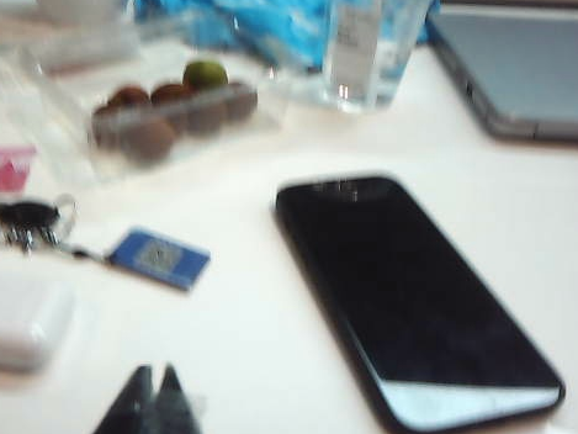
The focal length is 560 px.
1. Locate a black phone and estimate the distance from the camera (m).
(408, 298), 0.272 meters
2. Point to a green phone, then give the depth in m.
This image doesn't seem to have a green phone in it.
